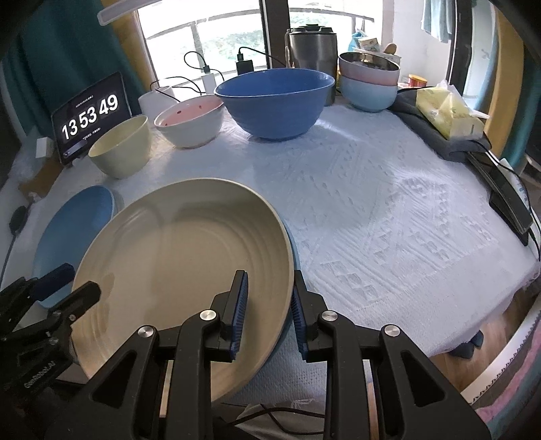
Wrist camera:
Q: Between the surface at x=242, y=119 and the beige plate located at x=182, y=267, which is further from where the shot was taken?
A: the surface at x=242, y=119
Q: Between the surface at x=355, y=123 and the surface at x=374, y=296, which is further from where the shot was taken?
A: the surface at x=355, y=123
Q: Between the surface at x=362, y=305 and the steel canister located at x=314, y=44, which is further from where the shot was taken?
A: the steel canister located at x=314, y=44
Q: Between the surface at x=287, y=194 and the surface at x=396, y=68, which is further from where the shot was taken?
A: the surface at x=396, y=68
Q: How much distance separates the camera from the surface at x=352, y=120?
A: 308 mm
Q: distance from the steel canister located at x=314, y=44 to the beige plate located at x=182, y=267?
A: 378 mm
